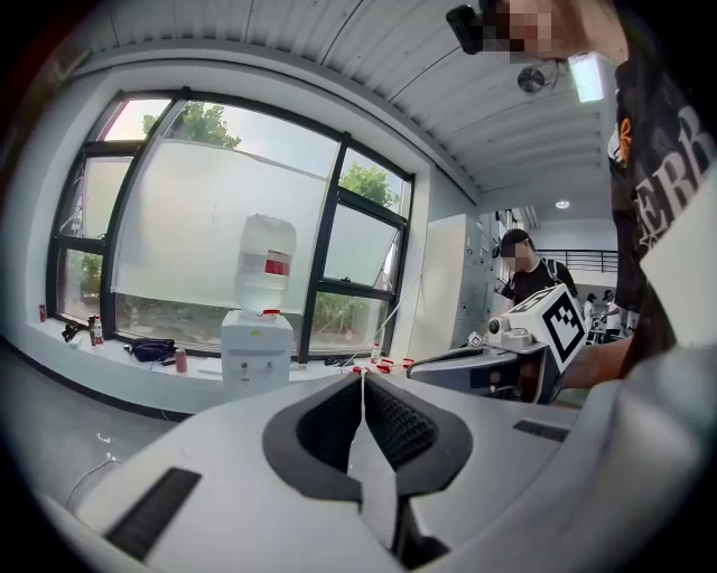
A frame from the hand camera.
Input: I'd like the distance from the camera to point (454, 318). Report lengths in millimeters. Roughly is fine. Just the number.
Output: 1264
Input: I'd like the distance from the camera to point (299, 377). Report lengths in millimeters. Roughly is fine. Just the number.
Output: 1096
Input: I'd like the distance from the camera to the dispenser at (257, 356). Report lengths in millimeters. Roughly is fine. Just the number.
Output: 644
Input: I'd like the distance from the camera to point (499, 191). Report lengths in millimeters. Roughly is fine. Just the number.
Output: 1985
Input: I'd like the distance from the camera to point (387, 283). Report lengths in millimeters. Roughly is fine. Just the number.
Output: 1861
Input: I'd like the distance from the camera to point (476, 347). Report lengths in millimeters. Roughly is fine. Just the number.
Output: 186
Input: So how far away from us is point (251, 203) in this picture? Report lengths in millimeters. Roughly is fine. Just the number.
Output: 1108
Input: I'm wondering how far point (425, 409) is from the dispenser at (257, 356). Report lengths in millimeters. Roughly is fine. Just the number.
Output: 795
